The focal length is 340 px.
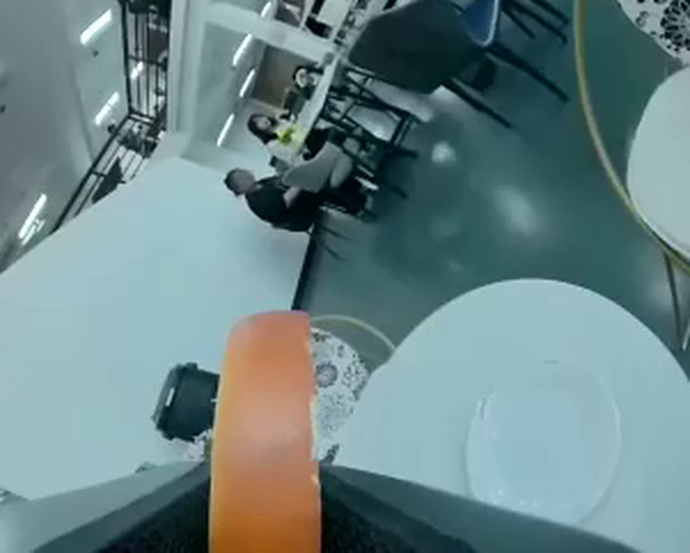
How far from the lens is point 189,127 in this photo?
5.231 m

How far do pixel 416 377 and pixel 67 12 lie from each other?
6242 mm

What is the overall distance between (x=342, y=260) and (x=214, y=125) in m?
4.605

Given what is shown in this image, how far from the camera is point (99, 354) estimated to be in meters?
2.357

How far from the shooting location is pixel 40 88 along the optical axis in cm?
398.5

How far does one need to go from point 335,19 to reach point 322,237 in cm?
266.9

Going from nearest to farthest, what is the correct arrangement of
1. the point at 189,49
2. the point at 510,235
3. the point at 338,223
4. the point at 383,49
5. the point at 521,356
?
the point at 521,356 → the point at 383,49 → the point at 510,235 → the point at 338,223 → the point at 189,49

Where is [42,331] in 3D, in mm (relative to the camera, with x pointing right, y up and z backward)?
(-2535, -462, -2200)

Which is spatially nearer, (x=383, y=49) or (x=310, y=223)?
(x=383, y=49)

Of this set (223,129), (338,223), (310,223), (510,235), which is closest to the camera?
(510,235)

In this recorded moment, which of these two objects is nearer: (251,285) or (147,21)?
(251,285)

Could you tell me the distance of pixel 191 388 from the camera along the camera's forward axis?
2.211 meters

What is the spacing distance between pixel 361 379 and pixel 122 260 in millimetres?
2777

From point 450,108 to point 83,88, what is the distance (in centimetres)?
616.7

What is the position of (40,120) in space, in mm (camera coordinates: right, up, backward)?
(-5299, 2989, -4426)

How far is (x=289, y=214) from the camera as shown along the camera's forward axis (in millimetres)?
2749

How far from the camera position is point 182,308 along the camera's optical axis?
283.0 centimetres

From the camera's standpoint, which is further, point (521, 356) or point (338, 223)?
point (338, 223)

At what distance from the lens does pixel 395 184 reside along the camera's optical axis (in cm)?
252.7

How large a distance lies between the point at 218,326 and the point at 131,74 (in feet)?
15.571

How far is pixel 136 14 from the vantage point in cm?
362.6

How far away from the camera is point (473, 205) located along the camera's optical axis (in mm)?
1609

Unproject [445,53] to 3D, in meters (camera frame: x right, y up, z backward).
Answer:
(0.380, 0.766, -1.128)
